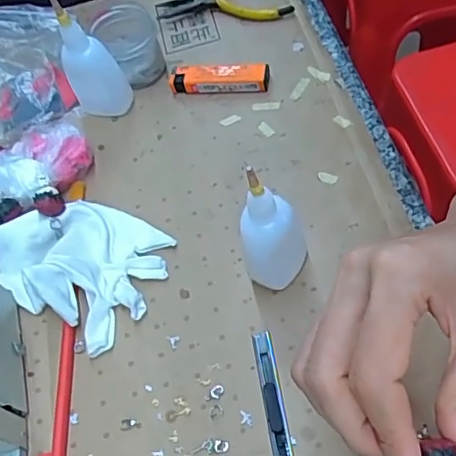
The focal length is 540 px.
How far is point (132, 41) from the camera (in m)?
0.43
